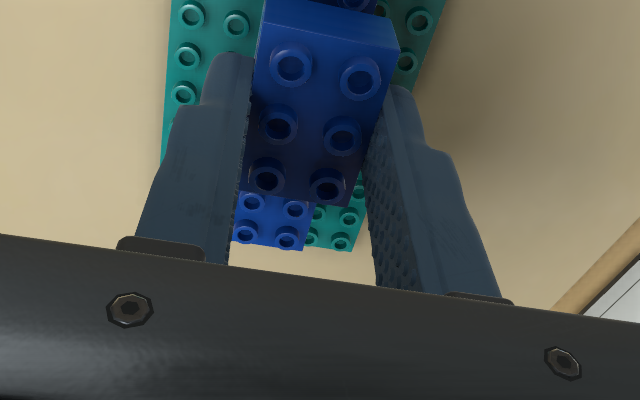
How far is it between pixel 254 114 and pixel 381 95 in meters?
0.031

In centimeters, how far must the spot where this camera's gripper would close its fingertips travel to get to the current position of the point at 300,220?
7.2

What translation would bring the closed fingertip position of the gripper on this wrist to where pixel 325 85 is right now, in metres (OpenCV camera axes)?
(0.004, -0.001, -0.019)

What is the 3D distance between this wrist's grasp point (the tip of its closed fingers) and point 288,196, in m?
0.026

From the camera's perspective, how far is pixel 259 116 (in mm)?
136

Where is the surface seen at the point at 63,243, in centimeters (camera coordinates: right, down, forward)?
(-2.9, 0.5, 6.4)

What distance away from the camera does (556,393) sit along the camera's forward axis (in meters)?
0.063

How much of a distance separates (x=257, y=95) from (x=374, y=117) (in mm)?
29

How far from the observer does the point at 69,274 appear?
61mm

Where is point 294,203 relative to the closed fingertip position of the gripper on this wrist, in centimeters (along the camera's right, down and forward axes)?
(-0.6, 2.8, 5.2)

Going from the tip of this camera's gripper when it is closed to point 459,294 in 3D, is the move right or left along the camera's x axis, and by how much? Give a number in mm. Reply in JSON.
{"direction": "right", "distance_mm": 25}

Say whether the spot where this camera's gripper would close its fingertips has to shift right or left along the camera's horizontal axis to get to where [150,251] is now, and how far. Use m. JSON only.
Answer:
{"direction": "left", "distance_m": 0.021}

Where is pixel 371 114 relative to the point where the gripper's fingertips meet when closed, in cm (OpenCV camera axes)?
(1.6, 0.5, -1.4)

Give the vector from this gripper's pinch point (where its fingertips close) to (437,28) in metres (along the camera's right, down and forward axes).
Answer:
(0.048, -0.039, 0.063)

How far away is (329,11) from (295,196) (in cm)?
4.9

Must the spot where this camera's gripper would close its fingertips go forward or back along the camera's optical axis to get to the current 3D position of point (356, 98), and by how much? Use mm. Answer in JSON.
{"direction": "back", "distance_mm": 21}

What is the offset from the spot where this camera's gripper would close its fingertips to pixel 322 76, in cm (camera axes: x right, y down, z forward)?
(0.4, -0.2, -2.1)

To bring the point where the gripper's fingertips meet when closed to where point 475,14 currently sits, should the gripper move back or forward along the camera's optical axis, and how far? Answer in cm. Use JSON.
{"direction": "forward", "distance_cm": 6.0}

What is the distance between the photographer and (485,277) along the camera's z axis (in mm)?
95

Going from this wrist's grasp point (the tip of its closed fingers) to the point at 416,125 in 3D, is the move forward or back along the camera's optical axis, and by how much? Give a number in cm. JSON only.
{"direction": "back", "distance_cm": 1.8}
